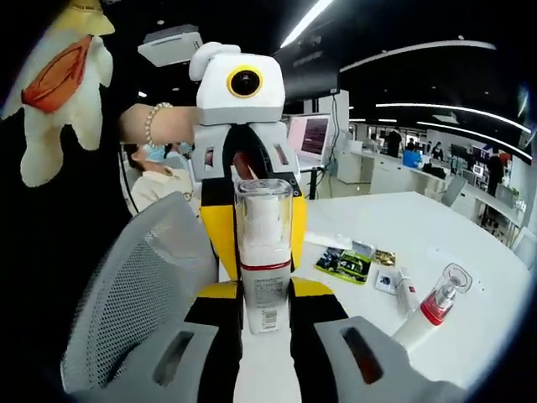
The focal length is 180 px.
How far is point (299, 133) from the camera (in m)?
0.88
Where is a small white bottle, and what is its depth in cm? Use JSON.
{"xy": [263, 201], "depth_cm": 8.1}
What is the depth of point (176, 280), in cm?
26.2
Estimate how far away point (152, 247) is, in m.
0.24
